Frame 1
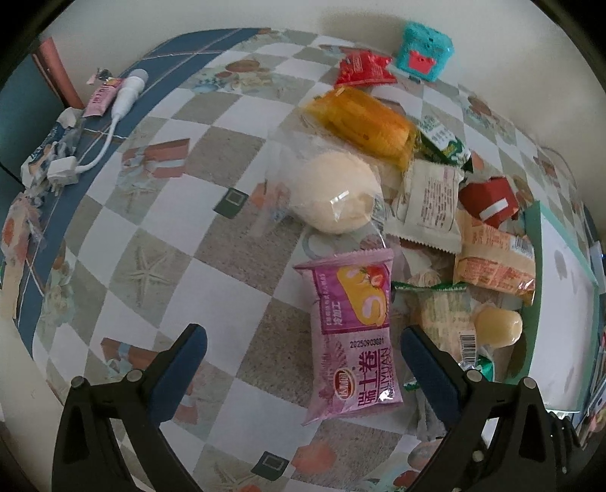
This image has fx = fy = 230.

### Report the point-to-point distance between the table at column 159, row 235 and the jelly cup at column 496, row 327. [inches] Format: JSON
{"estimate_in": 10.8}

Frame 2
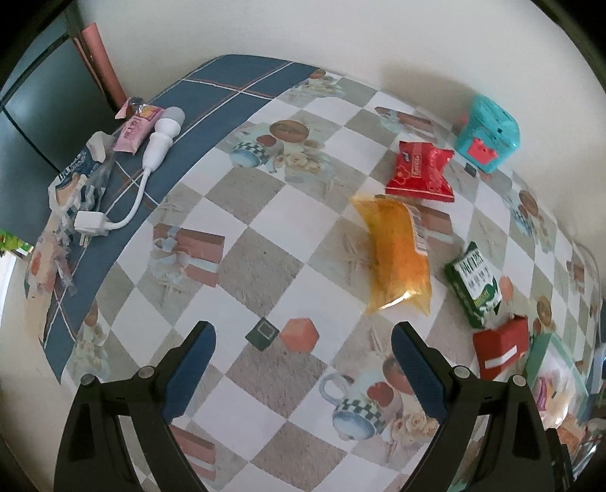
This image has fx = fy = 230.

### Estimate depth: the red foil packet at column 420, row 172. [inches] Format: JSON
{"estimate_in": 7.9}

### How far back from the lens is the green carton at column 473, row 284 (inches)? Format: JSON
{"estimate_in": 6.8}

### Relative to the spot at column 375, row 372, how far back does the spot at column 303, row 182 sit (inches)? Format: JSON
{"estimate_in": 2.3}

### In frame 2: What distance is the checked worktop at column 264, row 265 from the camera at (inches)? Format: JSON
{"estimate_in": 8.1}

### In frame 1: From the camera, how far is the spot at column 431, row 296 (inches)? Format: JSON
{"estimate_in": 5.2}

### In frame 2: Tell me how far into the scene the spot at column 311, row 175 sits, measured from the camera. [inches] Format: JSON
{"estimate_in": 9.3}

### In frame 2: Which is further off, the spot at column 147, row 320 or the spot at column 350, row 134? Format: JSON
{"estimate": "spot at column 350, row 134"}

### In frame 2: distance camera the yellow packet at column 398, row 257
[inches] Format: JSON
{"estimate_in": 6.5}

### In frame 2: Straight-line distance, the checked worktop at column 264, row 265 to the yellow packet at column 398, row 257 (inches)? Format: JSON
{"estimate_in": 4.5}

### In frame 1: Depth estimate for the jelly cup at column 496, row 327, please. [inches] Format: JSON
{"estimate_in": 4.9}

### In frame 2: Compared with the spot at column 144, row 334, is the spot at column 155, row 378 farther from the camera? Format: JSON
{"estimate": false}

